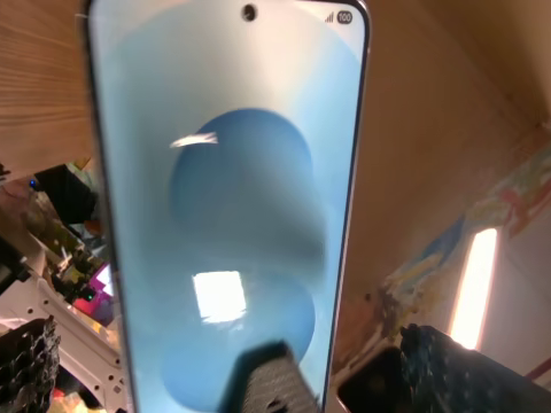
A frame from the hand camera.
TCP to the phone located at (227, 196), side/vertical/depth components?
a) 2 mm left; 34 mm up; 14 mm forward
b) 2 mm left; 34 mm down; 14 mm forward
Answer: a
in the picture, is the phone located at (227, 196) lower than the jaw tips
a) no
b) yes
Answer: a
